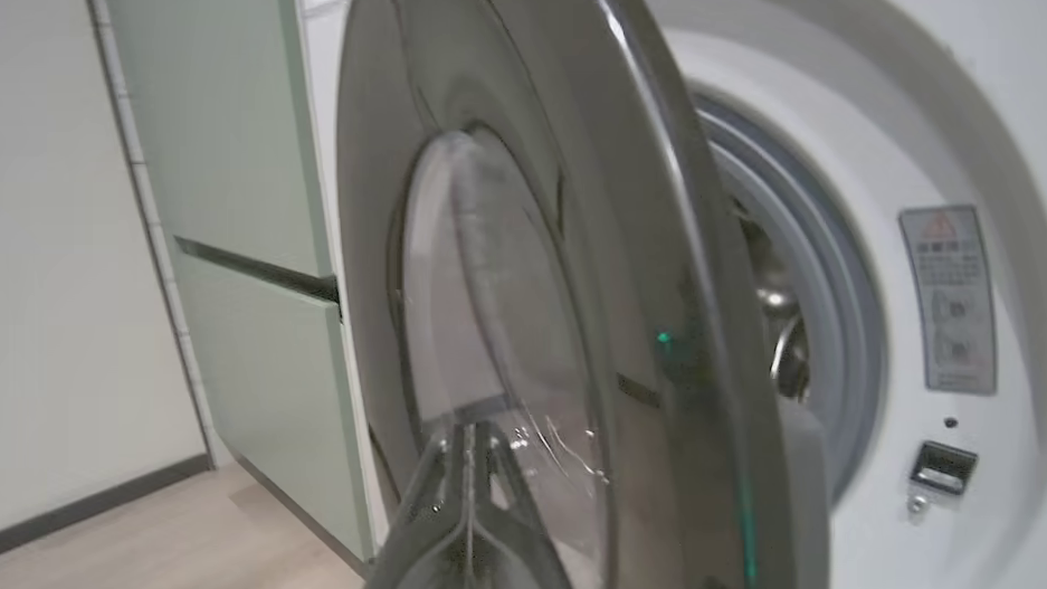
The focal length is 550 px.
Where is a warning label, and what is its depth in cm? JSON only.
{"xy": [940, 231], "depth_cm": 21.4}
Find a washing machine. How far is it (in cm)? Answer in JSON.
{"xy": [905, 125], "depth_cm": 21.1}
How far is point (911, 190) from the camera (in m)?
0.22
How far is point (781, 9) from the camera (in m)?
0.23
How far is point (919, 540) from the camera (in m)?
0.25
